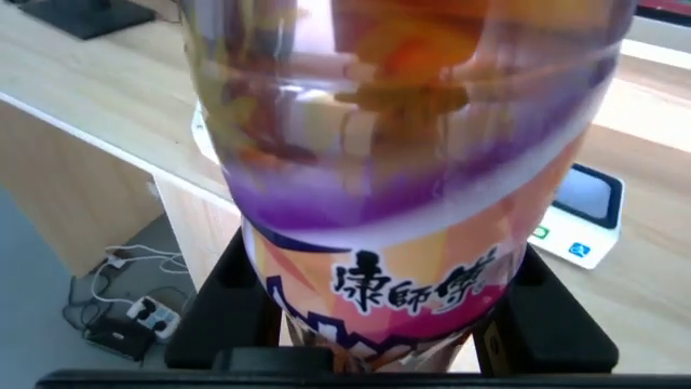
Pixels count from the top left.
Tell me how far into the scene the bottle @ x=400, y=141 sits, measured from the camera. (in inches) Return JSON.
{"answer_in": 2.0}
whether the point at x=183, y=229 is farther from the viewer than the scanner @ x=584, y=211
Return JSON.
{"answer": true}
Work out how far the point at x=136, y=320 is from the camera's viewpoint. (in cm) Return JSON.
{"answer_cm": 122.9}
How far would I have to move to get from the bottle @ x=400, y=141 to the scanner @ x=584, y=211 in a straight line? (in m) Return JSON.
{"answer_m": 0.443}
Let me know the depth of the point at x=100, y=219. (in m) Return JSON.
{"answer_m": 1.317}
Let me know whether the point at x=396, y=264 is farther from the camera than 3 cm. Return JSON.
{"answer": true}
